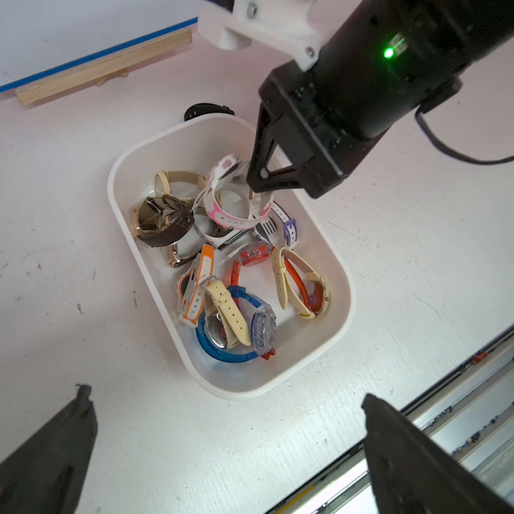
> How far apart sideways are the gripper tips and the white storage box near (342, 275), and in what direction?
A) 106 mm right
B) 106 mm left
A)
> The metal rail near (480, 382), left or right of the fingertips, and how much?
A) 266 mm right
B) 266 mm left
A)
> Forward gap along the gripper's axis between gripper tips and the metal rail near (480, 382)?
A) 319 mm
B) 147 mm
C) 68 mm
B)
> How far must I push the gripper forward so the fingertips line up with the white storage box near (342, 275)?
A) 162 mm
B) 338 mm
A)
